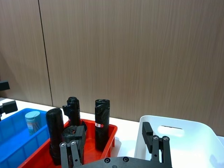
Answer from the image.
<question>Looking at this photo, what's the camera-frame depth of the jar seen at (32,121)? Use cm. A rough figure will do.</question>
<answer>49</answer>
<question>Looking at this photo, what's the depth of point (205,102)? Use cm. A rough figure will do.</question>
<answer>52</answer>
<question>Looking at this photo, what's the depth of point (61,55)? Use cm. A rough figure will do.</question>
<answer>64</answer>
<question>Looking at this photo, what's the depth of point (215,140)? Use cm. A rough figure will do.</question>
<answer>36</answer>
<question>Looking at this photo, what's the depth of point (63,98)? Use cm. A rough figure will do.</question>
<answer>71</answer>
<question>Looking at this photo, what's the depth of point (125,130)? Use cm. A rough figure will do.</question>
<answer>56</answer>
